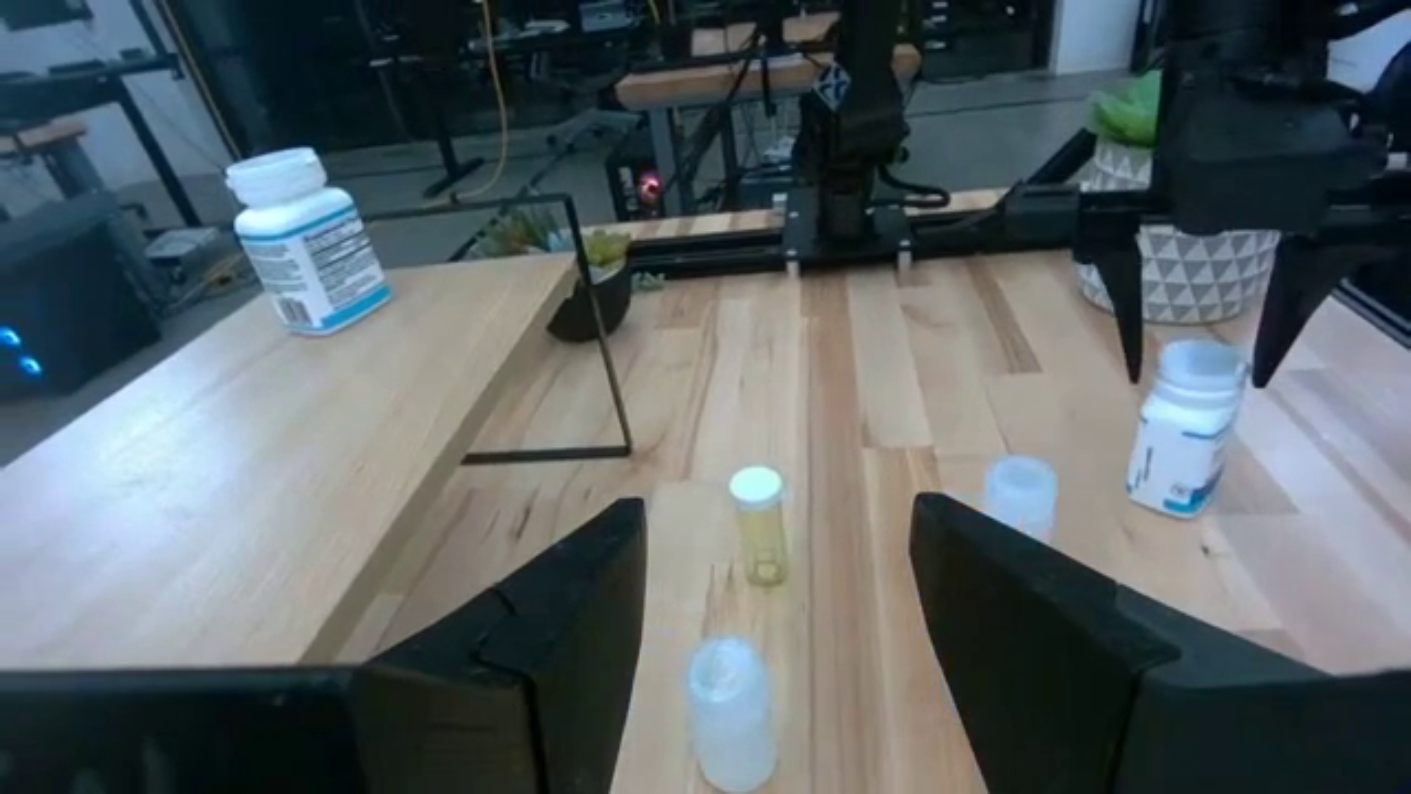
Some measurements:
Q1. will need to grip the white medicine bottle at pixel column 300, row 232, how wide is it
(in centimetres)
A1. around 6 centimetres

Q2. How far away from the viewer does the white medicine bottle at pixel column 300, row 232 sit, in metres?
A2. around 0.34 metres

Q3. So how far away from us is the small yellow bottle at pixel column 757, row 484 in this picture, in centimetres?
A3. around 35 centimetres

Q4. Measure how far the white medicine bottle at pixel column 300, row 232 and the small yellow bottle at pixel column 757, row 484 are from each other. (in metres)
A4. around 0.25 metres

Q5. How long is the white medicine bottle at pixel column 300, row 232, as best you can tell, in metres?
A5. around 0.09 metres

